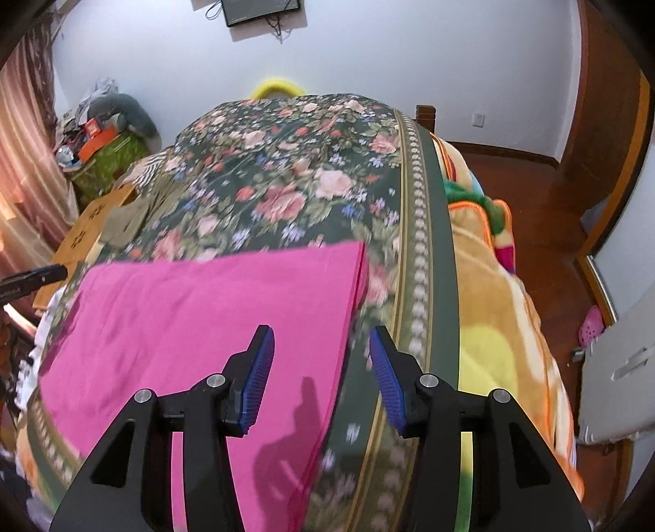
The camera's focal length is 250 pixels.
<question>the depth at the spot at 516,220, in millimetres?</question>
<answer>around 1037 millimetres</answer>
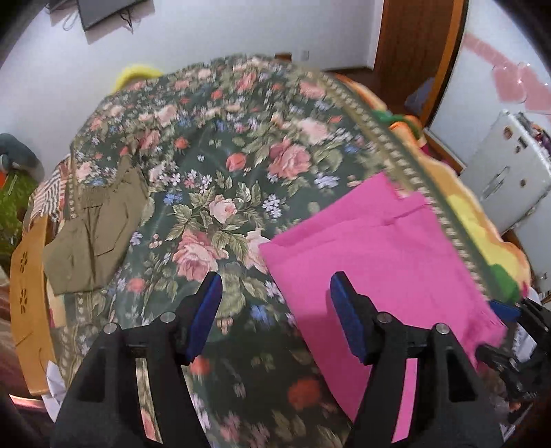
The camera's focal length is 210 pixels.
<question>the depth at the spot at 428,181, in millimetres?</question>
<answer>around 270 millimetres</answer>
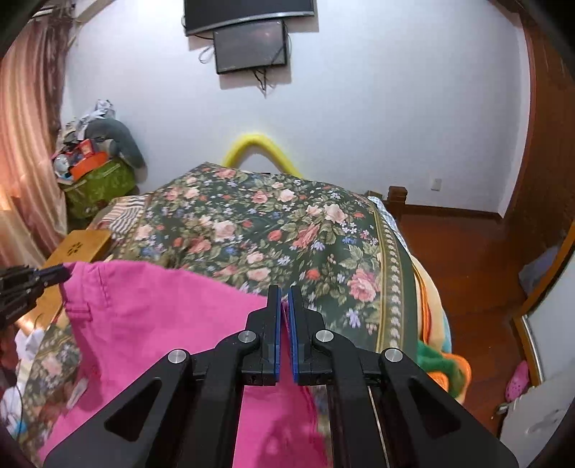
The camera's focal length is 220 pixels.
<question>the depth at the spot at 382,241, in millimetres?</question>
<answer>around 396 millimetres</answer>
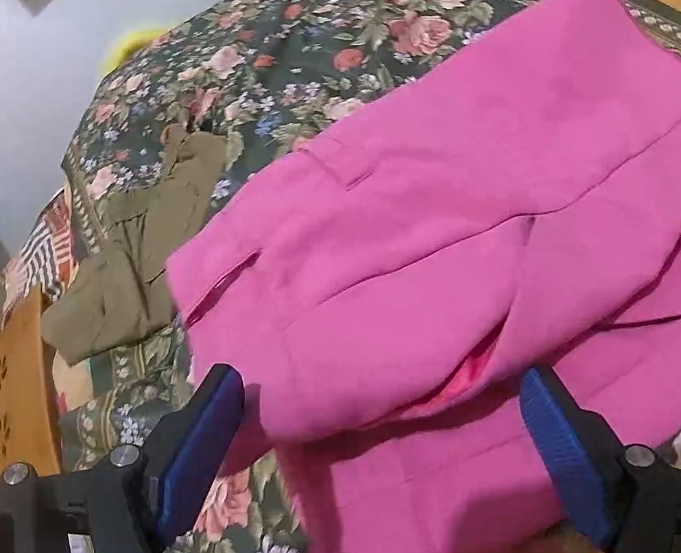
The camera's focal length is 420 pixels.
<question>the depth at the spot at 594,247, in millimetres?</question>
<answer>around 125 millimetres</answer>
